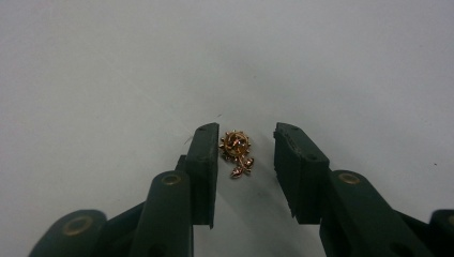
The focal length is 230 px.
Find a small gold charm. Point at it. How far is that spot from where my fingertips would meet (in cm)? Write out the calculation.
Where the fingertips would meet: at (245, 141), depth: about 11.2 cm
Small gold charm: at (236, 145), depth: about 11.5 cm
Forward = object depth - fingertip depth = 11.5 - 11.2 = 0.3 cm
Right of the fingertips: about -0.4 cm
Down from the fingertips: about 0.2 cm
Straight-line distance = sqrt(forward^2 + right^2 + down^2) = sqrt(0.3^2 + (-0.4)^2 + 0.2^2) = 0.5 cm
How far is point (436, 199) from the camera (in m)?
0.109
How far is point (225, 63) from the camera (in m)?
0.130
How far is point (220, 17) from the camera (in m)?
0.139
